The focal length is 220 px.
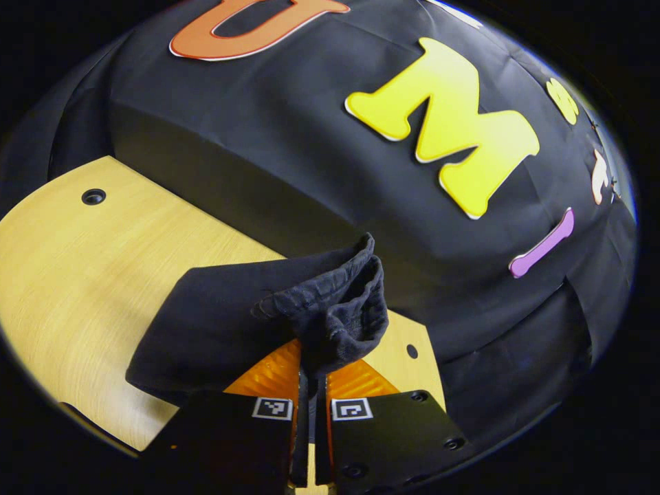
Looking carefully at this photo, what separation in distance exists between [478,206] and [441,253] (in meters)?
0.14

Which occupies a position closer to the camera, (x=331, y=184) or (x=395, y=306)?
(x=331, y=184)

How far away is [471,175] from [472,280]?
1.014 ft

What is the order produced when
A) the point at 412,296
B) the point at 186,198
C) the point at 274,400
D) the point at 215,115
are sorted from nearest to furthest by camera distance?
the point at 274,400 → the point at 215,115 → the point at 186,198 → the point at 412,296

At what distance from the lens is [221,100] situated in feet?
0.81

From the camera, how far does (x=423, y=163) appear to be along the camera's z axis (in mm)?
316

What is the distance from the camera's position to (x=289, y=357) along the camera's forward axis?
0.10 metres

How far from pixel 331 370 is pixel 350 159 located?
32.1 centimetres

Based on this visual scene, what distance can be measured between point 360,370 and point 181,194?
469 millimetres

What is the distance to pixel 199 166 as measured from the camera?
0.32 m

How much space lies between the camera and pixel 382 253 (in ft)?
1.41

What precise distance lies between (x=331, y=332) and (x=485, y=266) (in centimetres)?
51.4

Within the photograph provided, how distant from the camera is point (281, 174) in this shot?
336 mm

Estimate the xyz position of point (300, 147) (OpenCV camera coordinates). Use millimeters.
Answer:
(-45, -177, 307)

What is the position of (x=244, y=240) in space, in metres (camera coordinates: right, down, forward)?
(-0.174, -0.017, 0.424)

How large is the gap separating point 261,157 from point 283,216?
0.424ft

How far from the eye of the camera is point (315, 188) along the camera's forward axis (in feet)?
1.15

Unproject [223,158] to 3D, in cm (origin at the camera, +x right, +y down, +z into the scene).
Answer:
(-17.9, -17.4, 31.4)

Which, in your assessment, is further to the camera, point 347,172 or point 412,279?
point 412,279

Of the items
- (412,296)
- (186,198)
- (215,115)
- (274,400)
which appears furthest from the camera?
(412,296)

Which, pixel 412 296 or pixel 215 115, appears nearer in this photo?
pixel 215 115

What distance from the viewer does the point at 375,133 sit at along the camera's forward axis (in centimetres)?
29.2

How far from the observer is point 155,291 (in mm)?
227
